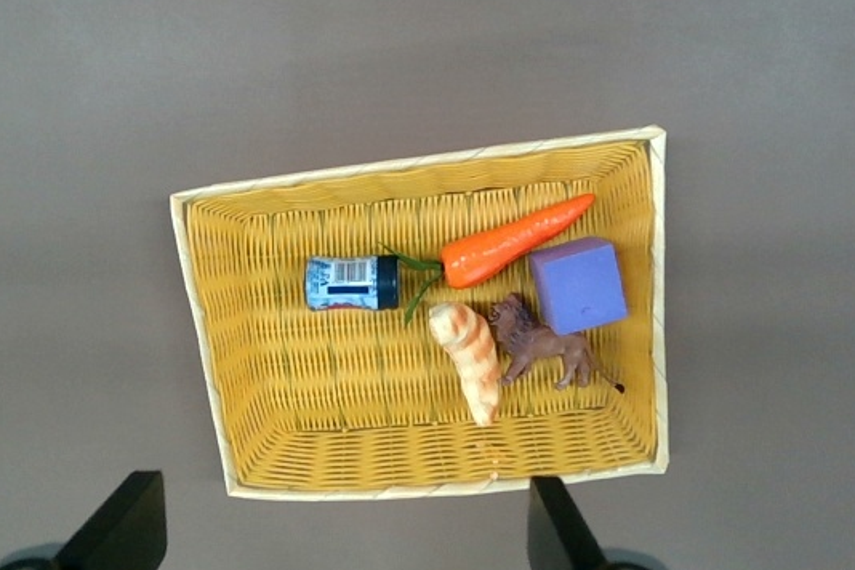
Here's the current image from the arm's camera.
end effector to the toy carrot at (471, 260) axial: 14 in.
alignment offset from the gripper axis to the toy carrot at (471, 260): Right 3 in, up 1 in.
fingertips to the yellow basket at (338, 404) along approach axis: 16 in.
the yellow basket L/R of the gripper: Left.
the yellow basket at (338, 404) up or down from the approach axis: Down.
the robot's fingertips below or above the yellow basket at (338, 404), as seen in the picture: Below.
